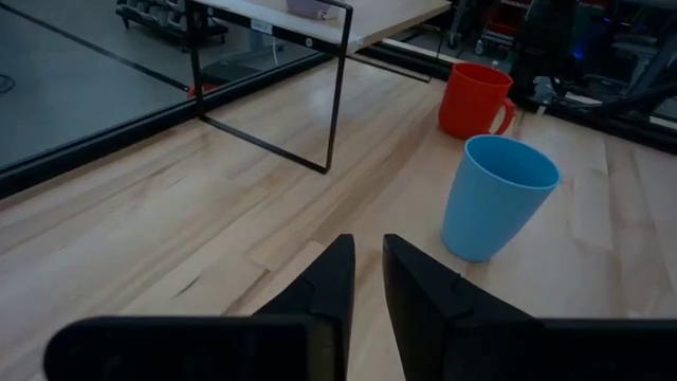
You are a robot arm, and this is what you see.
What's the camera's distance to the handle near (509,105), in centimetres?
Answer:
45.8 cm
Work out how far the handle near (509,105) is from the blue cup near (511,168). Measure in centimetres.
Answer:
18.8 cm
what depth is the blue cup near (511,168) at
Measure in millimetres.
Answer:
312 mm
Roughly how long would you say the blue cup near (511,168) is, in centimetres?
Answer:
11.3 cm
